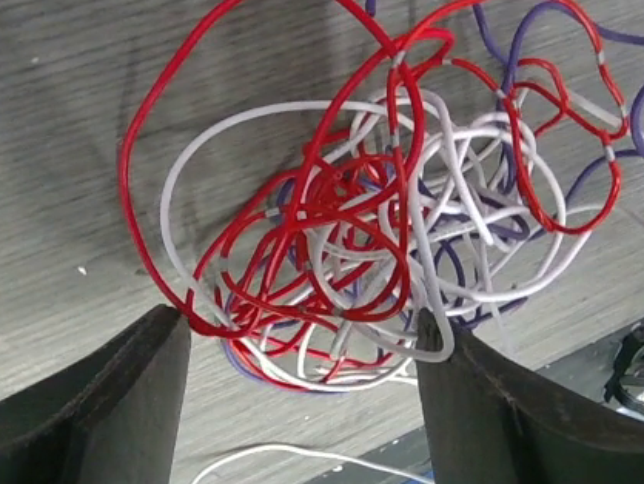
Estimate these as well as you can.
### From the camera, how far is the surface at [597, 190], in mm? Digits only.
224

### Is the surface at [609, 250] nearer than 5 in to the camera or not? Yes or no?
no

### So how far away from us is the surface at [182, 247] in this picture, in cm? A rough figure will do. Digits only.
15

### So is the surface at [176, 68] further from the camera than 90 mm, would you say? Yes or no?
yes

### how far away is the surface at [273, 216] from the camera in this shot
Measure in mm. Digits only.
159

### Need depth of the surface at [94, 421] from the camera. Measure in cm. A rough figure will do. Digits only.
8

